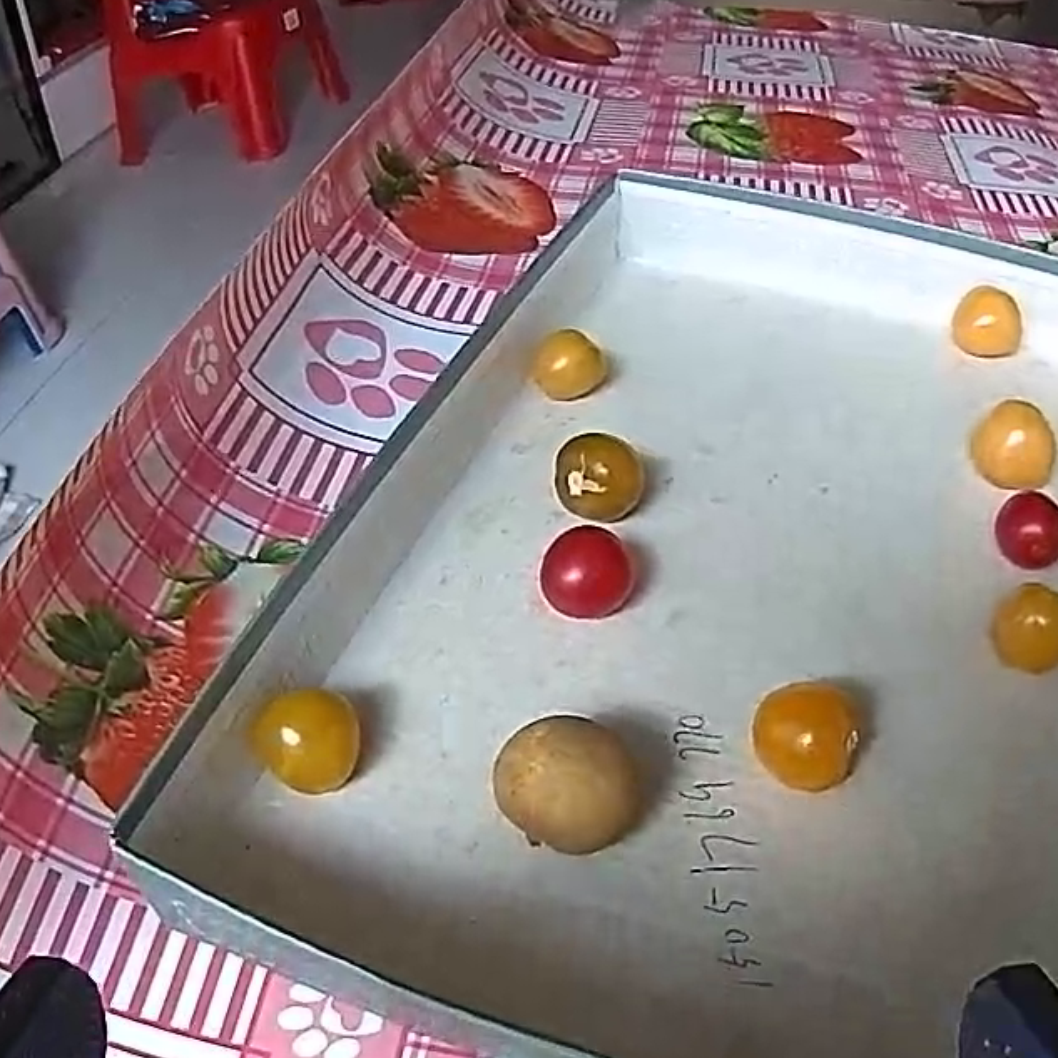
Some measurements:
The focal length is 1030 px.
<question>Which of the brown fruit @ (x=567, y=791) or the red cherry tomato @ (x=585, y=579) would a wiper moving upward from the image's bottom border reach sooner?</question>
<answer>The brown fruit.</answer>
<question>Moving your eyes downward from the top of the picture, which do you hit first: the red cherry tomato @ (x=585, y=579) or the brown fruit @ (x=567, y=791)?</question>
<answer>The red cherry tomato.</answer>
